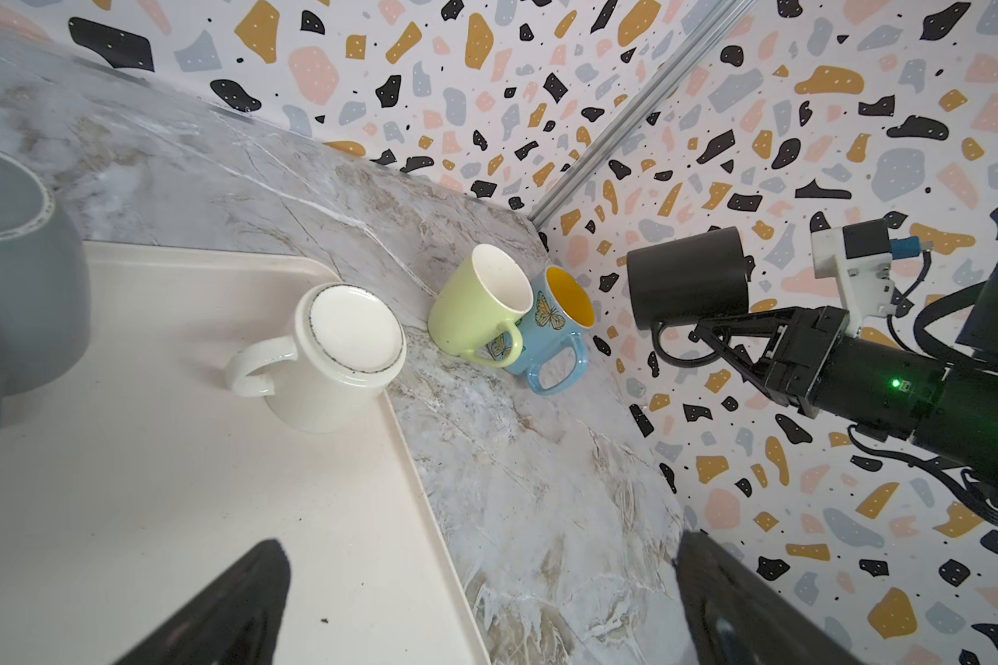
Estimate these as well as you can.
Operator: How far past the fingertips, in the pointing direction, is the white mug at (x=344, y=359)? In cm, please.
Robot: approx. 15.9 centimetres
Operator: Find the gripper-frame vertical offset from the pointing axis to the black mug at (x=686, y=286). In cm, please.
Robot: down by 3.6 centimetres
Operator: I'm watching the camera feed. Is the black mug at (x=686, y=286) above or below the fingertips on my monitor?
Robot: above
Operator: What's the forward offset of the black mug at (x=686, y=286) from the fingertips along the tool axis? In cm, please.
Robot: approx. 27.2 centimetres
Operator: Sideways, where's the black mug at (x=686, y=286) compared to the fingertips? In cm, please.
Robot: right by 18.1 centimetres
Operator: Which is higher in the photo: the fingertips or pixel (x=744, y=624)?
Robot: the fingertips
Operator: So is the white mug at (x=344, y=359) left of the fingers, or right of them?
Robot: left
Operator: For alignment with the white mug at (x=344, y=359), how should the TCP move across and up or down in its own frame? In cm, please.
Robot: left by 9.2 centimetres; down by 4.1 centimetres
